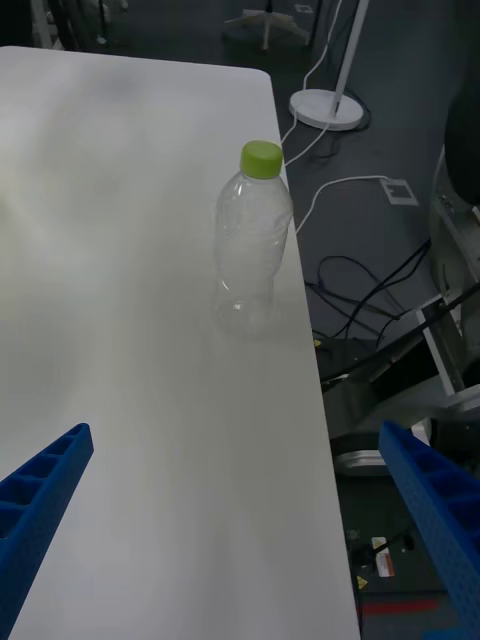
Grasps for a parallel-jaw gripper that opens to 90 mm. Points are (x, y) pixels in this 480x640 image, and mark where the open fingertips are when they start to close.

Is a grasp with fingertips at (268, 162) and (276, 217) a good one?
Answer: Yes

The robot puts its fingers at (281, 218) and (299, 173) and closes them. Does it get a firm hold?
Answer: No

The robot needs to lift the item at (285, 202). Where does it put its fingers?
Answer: [[207, 184], [306, 201]]

